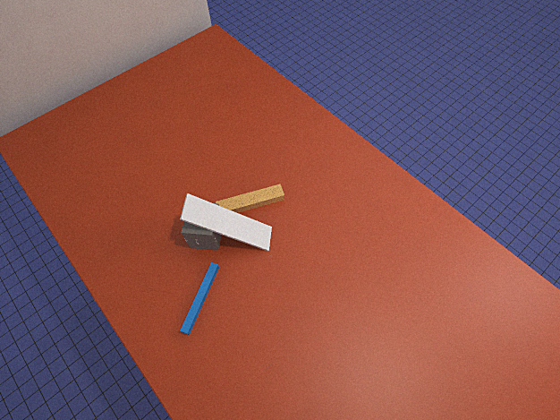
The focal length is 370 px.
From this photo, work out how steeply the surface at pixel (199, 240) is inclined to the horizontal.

90°

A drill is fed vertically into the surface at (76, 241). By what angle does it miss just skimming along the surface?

90°

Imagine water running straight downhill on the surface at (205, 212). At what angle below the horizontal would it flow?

36°

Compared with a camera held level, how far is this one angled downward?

61°

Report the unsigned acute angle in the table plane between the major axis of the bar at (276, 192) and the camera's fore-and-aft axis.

75°

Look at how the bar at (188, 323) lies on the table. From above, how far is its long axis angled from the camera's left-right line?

71°

